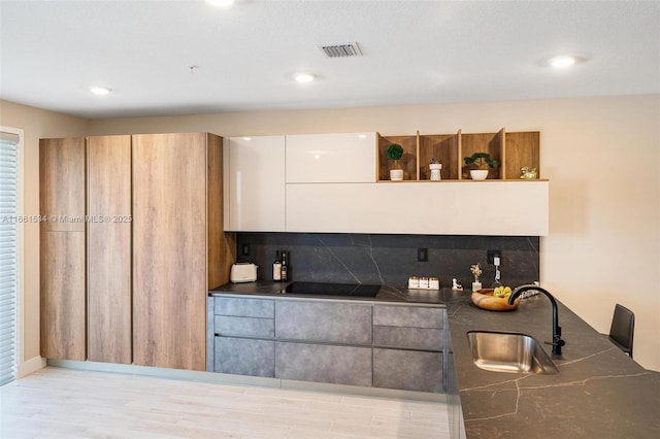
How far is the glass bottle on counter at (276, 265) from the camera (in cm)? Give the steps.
Endpoints: (277, 250), (277, 281)
True size ≈ 29.7 cm
Apparent size = 281 - 250 = 31 px
Focal length ≈ 420 px
Depth = focal length × true size / apparent size = 420 × 29.7 / 31 = 402.4 cm
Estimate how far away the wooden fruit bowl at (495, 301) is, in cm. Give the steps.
Endpoints: (471, 294), (519, 304)
True size ≈ 32.8 cm
Apparent size = √((519 - 471)² + (304 - 294)²) = 49 px
Depth = focal length × true size / apparent size = 420 × 32.8 / 49 = 281.1 cm
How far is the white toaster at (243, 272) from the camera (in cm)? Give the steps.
Endpoints: (230, 272), (257, 272)
True size ≈ 25.6 cm
Apparent size = 257 - 230 = 27 px
Depth = focal length × true size / apparent size = 420 × 25.6 / 27 = 398.2 cm
